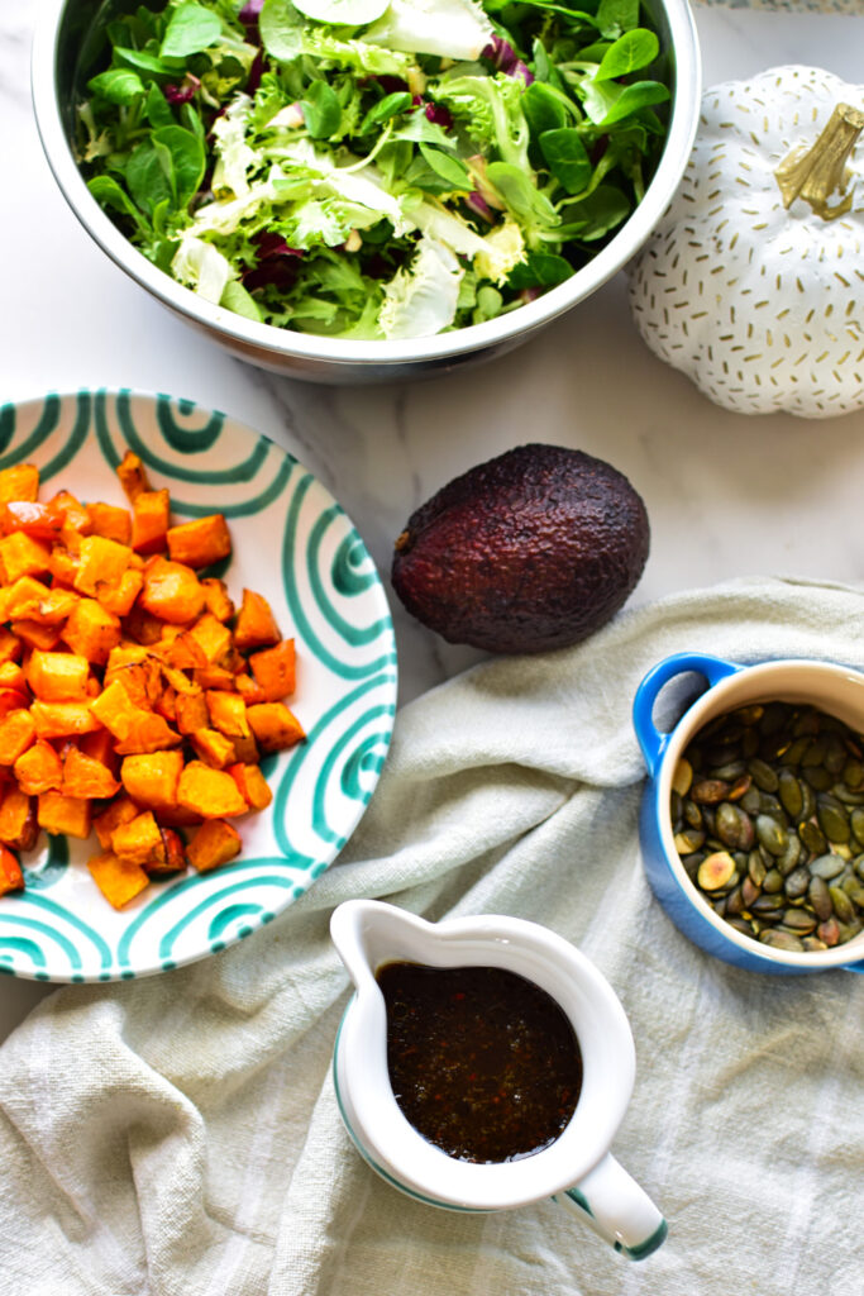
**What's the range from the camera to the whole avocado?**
68.3 cm

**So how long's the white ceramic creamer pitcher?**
16.7 cm

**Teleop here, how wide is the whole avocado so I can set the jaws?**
7.6 cm

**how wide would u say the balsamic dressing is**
6.9 cm

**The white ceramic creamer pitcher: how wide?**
10.6 cm

